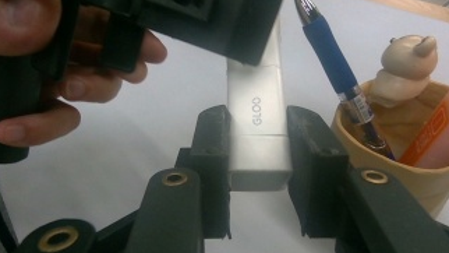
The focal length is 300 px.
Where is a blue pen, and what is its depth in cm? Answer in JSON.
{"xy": [317, 28], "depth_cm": 14.3}
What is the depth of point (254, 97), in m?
0.089
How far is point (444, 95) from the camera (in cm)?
16.8
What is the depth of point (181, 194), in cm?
6.1
